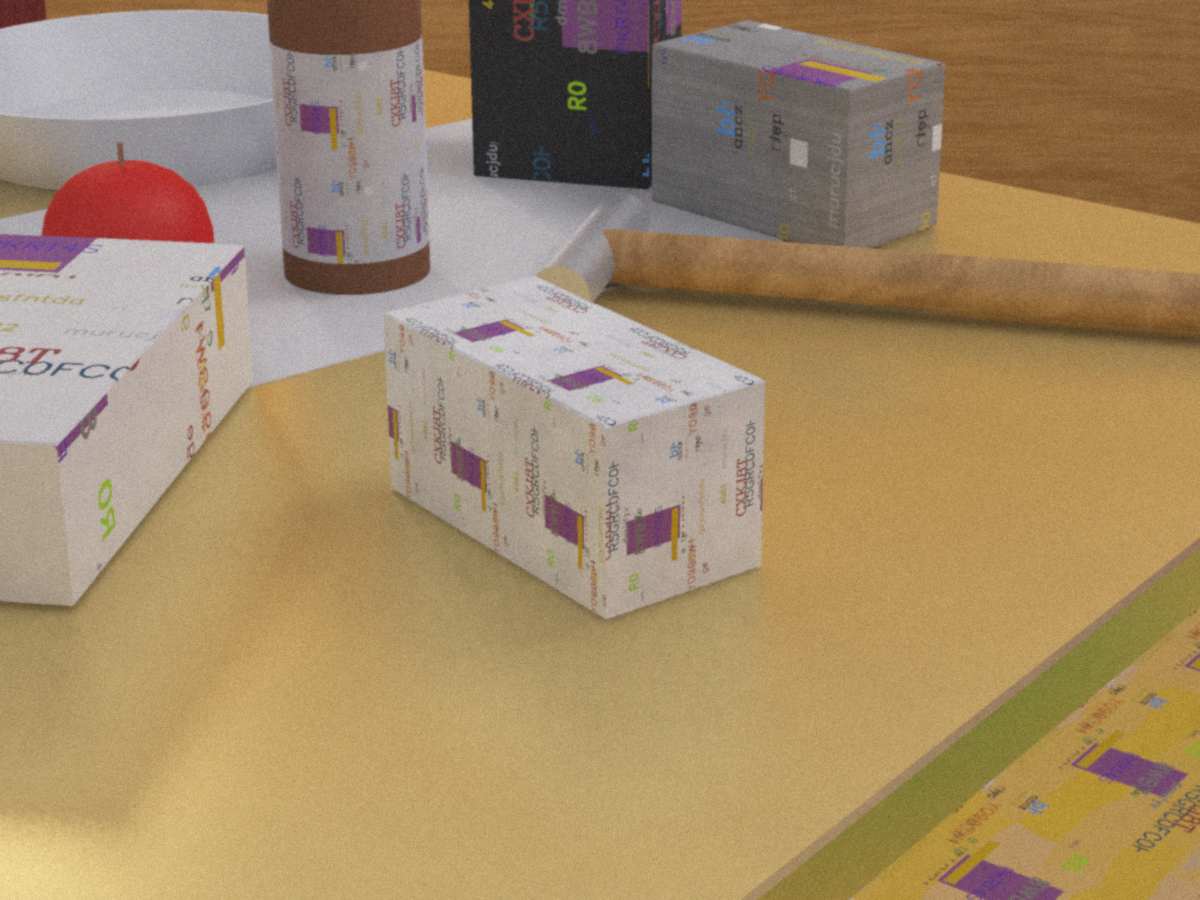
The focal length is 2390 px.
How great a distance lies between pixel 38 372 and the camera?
0.833 metres

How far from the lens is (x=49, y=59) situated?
138.0cm

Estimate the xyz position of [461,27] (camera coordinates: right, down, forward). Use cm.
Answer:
(-21.0, -64.2, 363.5)

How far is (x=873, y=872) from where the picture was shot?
69.6 centimetres

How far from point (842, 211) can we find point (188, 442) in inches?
14.08

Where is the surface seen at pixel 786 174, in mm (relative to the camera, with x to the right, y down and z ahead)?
(88, -131, 1135)

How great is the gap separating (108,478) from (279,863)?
8.36 inches

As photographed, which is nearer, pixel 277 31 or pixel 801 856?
pixel 801 856

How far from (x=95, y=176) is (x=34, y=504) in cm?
27.6

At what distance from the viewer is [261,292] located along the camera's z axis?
108.6cm

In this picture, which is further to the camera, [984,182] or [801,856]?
[984,182]

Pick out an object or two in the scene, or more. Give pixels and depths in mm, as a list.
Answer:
- hammer [863, 275]: 1048 mm

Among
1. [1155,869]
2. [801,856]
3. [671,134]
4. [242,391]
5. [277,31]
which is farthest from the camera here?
[1155,869]

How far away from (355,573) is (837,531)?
17.1 centimetres

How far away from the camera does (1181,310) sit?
1.016 m

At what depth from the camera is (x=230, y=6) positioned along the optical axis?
3649 millimetres

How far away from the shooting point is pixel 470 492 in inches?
33.05

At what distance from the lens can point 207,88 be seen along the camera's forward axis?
55.04 inches
